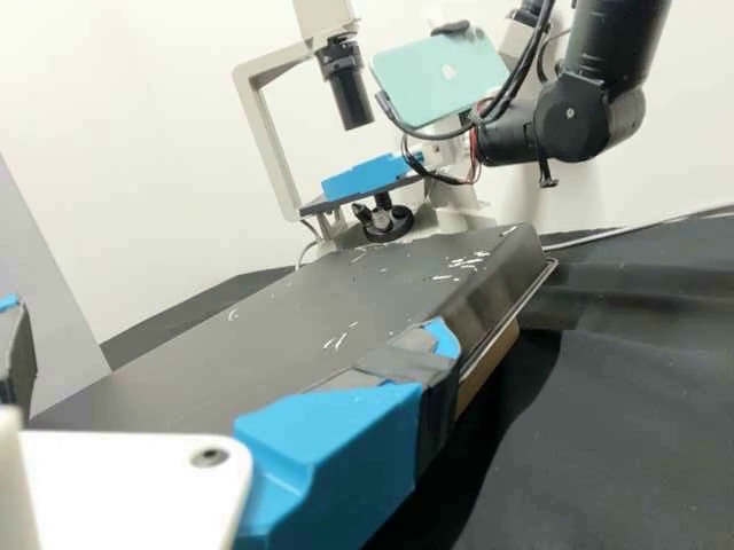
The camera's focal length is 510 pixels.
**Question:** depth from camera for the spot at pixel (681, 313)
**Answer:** 43.5 centimeters

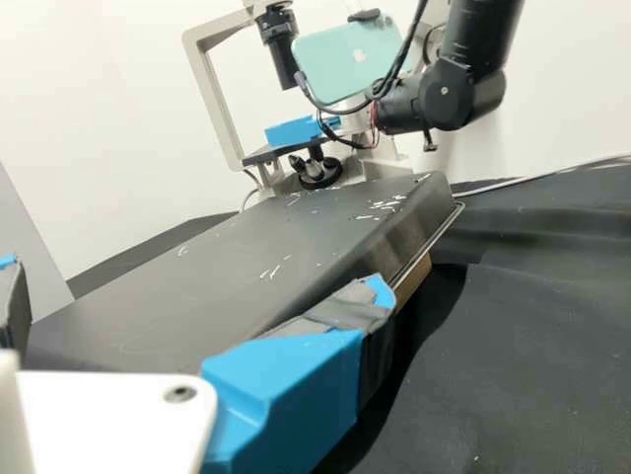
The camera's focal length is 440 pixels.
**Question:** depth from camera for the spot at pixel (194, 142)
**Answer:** 114.8 centimeters

